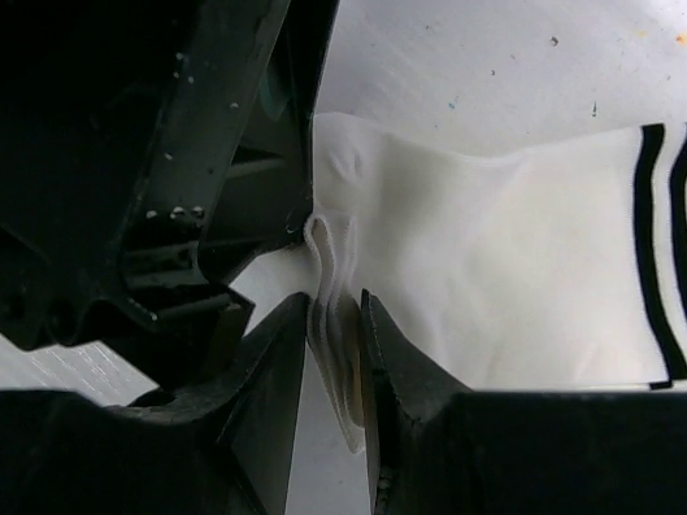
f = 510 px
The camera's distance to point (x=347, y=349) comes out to 14.6 cm.
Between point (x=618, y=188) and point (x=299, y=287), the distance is 10.4 cm.
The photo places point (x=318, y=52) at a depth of 9.9 cm.
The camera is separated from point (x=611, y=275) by 15.9 cm.
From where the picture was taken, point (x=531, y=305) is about 15.7 cm away.
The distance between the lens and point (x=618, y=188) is 15.8 cm.
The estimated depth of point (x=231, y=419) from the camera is 7.2 cm.
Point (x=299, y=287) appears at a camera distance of 15.1 cm.
